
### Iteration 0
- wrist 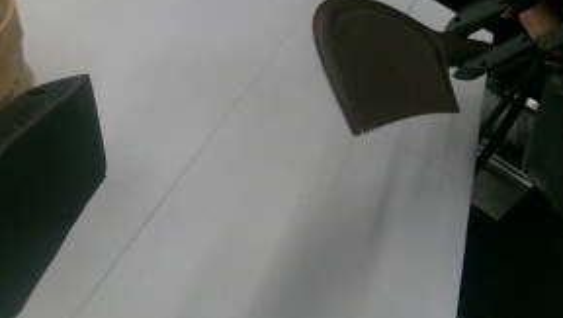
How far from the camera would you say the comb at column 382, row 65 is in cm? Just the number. 15.3
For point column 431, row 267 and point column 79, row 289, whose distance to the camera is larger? point column 431, row 267
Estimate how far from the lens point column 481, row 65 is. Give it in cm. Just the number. 24.0
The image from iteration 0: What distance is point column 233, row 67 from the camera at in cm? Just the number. 33.1

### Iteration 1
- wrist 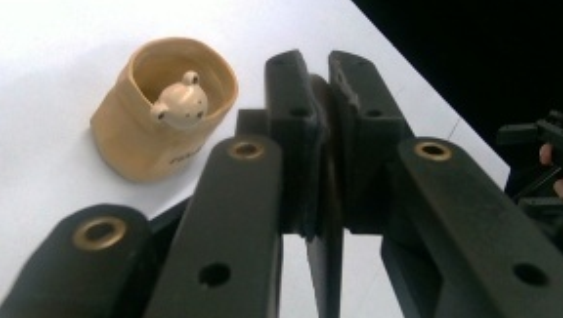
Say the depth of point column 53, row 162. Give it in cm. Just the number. 28.2
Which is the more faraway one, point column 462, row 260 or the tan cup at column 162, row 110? tan cup at column 162, row 110

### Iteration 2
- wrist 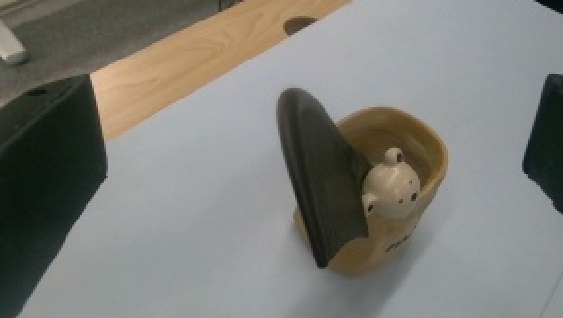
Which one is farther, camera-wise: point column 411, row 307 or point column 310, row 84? point column 310, row 84
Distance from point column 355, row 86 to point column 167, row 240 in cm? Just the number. 21.3
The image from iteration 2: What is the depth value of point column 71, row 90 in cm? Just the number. 7.6
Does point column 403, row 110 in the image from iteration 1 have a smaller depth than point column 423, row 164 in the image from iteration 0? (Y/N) N.

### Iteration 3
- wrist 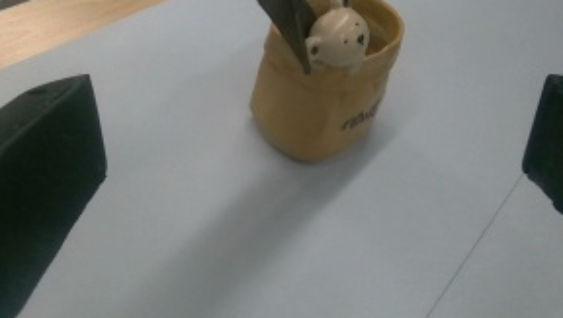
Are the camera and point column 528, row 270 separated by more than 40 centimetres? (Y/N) N.

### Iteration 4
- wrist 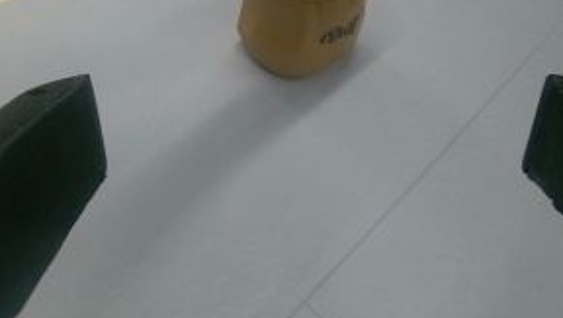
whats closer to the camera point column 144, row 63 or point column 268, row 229 point column 268, row 229
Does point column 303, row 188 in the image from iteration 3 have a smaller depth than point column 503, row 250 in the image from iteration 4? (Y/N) N.
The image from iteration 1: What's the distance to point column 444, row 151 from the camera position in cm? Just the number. 8.1
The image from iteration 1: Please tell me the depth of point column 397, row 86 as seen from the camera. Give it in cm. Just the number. 56.6
